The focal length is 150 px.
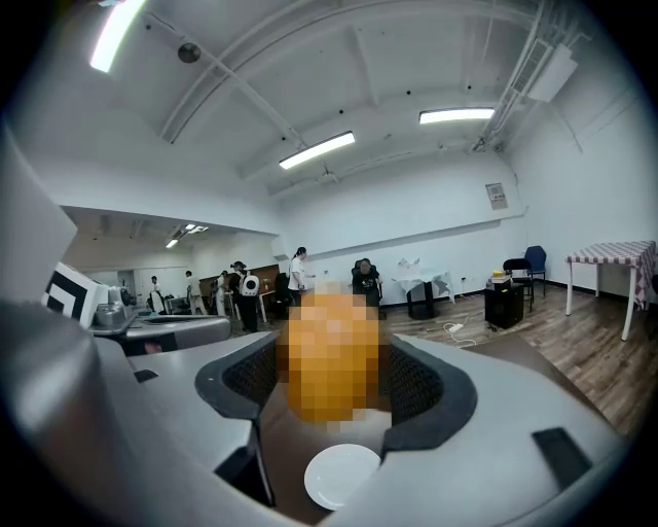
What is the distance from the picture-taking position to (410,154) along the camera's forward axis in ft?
9.122

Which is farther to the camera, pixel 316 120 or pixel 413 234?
pixel 413 234

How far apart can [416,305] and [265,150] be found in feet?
14.790

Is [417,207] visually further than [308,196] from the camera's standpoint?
No

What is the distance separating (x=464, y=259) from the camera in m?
2.722

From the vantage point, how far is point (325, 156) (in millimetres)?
3018

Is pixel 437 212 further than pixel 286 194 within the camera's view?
No

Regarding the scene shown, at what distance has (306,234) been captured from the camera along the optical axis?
4.050 meters

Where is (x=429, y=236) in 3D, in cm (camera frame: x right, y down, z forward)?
(211.8, -47.2, 300.3)

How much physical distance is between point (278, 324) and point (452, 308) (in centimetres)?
367.4

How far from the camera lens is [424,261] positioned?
3.069m

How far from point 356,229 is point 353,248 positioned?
466 millimetres

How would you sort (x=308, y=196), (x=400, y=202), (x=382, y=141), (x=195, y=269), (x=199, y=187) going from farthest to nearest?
(x=195, y=269), (x=308, y=196), (x=400, y=202), (x=382, y=141), (x=199, y=187)

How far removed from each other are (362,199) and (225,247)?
522.6cm

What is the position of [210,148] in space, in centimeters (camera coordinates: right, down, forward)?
(-229.6, -209.1, 216.1)

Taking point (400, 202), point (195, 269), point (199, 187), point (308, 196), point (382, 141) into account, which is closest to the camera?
point (199, 187)

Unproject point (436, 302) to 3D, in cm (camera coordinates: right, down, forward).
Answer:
(227.0, 94.1, 290.2)

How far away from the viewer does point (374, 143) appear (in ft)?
8.897

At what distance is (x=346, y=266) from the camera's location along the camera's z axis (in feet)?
12.217

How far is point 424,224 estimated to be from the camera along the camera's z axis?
2.996 metres

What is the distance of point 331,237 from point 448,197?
2833 millimetres

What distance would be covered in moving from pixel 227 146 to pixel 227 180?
2.269ft

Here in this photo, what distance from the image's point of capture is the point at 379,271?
3440 millimetres
